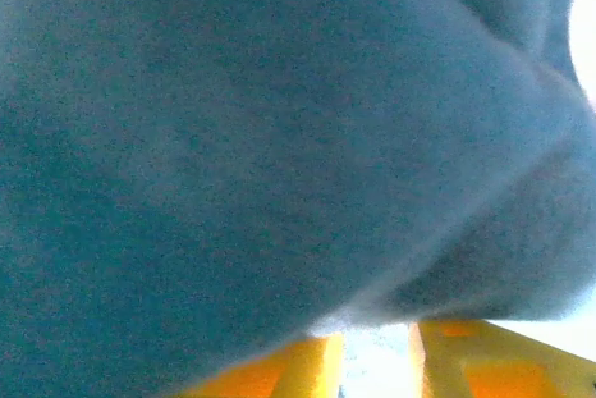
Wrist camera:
In this image, is the blue cloth at x=253, y=94 less than 8cm from the tips of the fingers? Return a boolean. Answer: True
